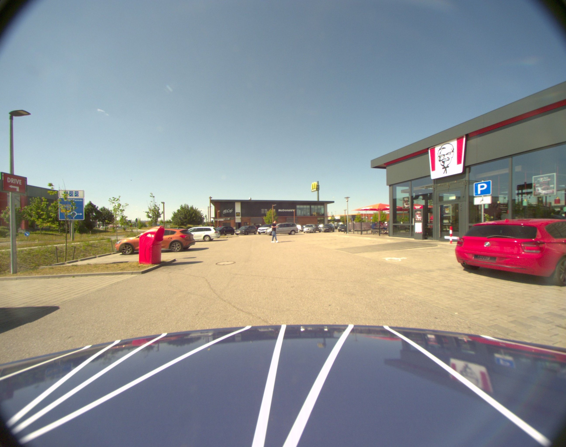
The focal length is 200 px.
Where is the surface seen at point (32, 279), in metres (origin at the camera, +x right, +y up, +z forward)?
(-8.45, -1.81, 6.67)

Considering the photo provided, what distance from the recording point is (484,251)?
4795 mm

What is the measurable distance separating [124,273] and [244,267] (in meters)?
4.20

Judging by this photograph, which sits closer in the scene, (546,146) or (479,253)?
(479,253)

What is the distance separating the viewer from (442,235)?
38.9ft

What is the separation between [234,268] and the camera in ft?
24.7

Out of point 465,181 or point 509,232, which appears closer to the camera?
point 509,232

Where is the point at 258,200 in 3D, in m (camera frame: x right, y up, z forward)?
(-8.14, 7.83, 62.50)

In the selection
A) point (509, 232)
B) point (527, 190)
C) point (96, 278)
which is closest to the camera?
point (509, 232)

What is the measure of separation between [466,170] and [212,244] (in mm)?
17785

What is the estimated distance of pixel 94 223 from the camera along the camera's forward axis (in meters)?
60.4

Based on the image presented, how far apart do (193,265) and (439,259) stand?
10.0 metres

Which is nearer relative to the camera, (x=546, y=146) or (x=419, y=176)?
(x=546, y=146)

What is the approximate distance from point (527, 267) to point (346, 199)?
1838 centimetres

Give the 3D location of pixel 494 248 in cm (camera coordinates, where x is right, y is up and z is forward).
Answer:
(487, -53, 459)

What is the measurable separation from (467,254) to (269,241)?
1441 cm

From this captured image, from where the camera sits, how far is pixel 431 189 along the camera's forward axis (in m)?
12.1

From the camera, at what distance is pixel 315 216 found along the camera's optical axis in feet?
228

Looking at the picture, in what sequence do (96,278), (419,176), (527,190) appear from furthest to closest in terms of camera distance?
(419,176)
(527,190)
(96,278)

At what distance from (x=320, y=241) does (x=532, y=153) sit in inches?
460

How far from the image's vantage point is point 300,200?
2603 inches

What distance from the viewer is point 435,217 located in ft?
40.1

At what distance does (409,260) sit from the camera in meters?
7.85
